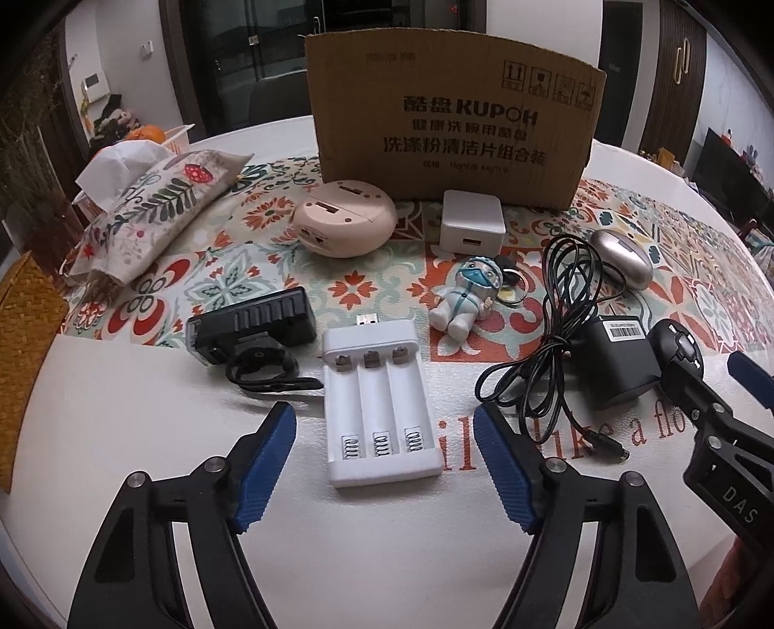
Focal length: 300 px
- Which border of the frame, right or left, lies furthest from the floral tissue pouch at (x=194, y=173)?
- Right.
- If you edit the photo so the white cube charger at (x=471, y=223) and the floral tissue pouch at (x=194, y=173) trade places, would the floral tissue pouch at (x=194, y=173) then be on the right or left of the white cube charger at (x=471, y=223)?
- Right.
